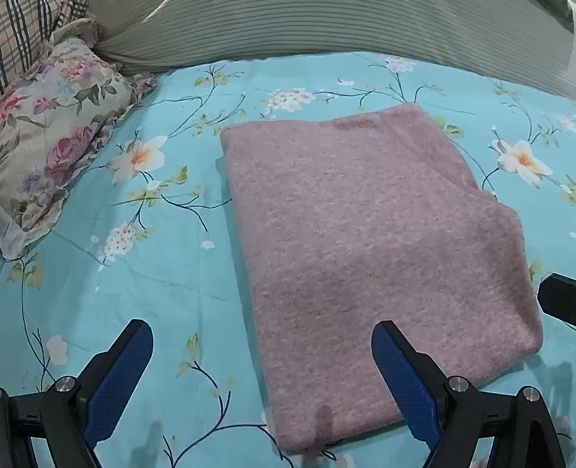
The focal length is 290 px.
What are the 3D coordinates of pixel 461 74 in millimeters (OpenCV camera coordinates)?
(362, -324, 457)

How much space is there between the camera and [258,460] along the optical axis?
149 millimetres

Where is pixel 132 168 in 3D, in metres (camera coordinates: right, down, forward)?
(-0.217, -0.094, 0.363)

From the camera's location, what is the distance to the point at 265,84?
44.5 centimetres

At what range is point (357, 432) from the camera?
142 mm

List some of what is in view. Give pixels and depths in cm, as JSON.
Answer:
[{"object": "long green striped pillow", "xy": [315, 4], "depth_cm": 41.8}, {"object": "small floral cushion", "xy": [40, 146], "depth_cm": 30.1}, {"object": "turquoise floral bedsheet", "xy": [125, 283], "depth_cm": 24.6}, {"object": "mauve knitted garment", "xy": [367, 250], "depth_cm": 20.4}]

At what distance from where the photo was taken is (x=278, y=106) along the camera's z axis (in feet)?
1.339

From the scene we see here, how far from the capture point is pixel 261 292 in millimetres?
196

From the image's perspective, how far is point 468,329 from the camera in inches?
6.90

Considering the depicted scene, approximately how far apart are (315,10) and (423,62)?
23.3cm

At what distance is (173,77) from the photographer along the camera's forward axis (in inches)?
19.49

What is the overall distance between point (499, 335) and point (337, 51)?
21.18 inches

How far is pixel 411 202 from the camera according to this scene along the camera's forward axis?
231mm

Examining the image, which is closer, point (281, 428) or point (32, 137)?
point (281, 428)

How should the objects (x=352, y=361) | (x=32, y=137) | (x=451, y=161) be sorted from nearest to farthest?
(x=352, y=361) → (x=451, y=161) → (x=32, y=137)

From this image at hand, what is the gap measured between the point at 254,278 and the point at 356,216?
9.2 cm

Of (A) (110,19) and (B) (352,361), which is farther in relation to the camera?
(A) (110,19)

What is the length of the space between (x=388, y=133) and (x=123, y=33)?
571mm
